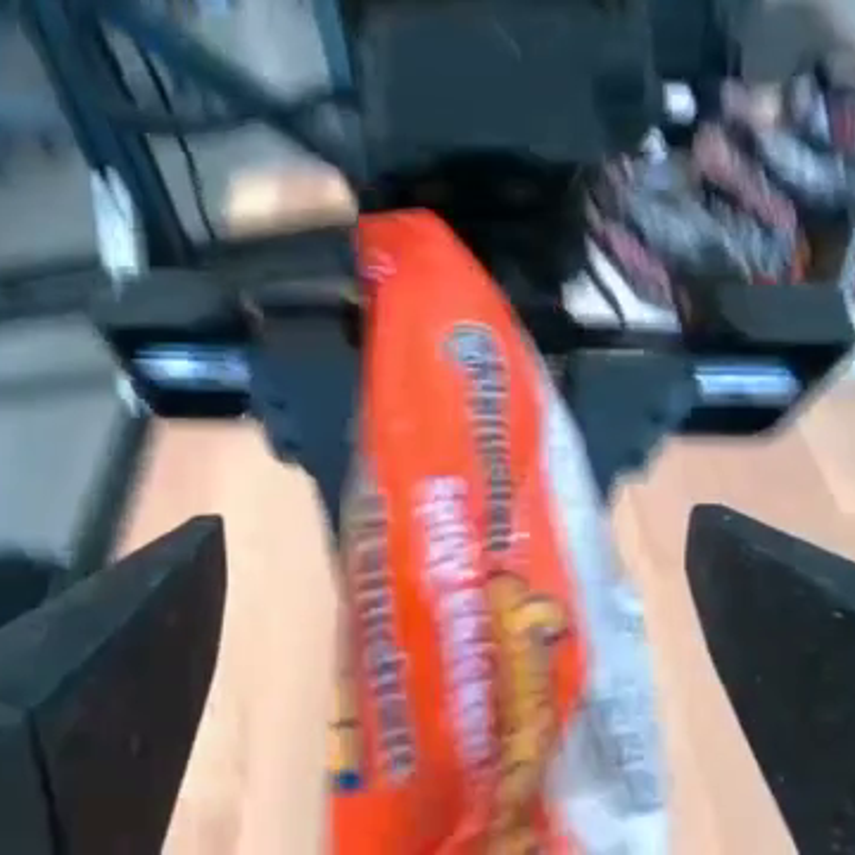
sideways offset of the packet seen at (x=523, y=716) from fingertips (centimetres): 1 right
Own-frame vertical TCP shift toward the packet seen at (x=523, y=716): down
